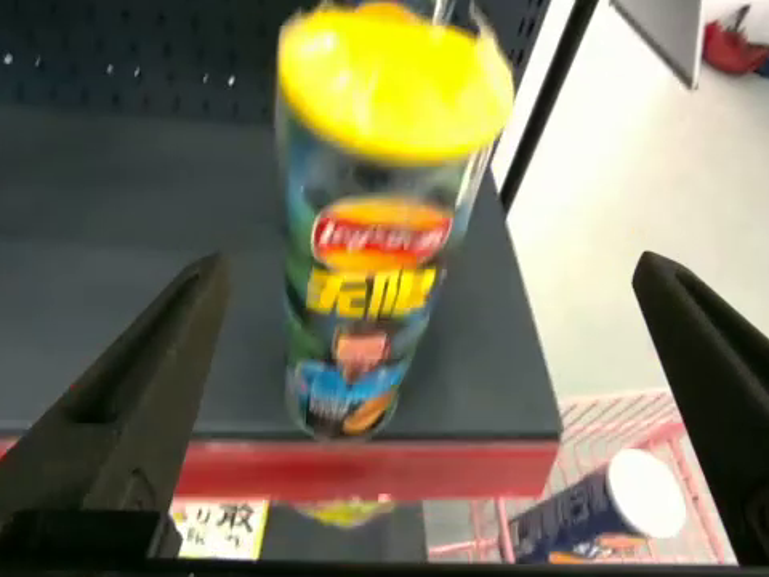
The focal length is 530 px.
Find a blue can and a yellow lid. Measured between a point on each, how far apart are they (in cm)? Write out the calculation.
Blue can: pixel (620, 510), depth ~ 40.9 cm
Yellow lid: pixel (396, 82), depth ~ 12.4 cm
Difference across the image ~ 28.1 cm
Depth difference = 40.9 - 12.4 = 28.5 cm
Straight-line distance = sqrt(difference across the image**2 + depth difference**2) = sqrt(28.1**2 + 28.5**2) = 40.0 cm
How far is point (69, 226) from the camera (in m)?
0.356
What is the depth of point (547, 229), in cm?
178.5
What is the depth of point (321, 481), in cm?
29.4
